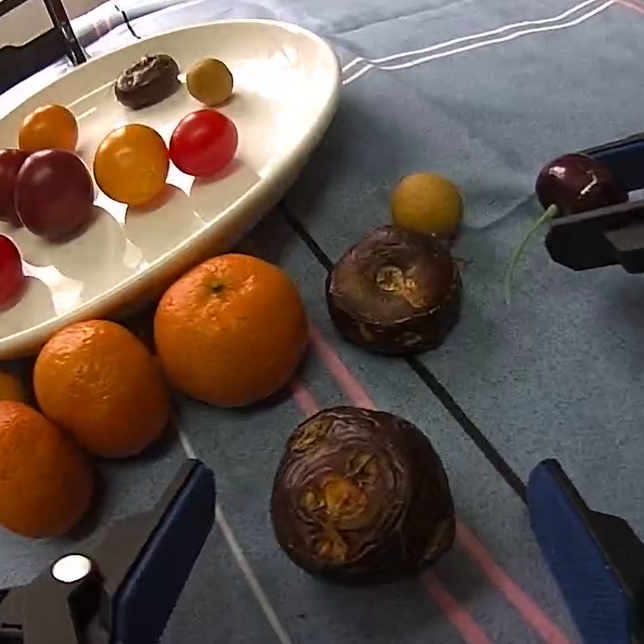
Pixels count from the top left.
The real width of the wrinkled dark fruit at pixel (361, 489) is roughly 0.040 meters.
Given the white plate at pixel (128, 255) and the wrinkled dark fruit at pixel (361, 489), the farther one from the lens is the white plate.
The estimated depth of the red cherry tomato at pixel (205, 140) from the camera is 0.193 meters.
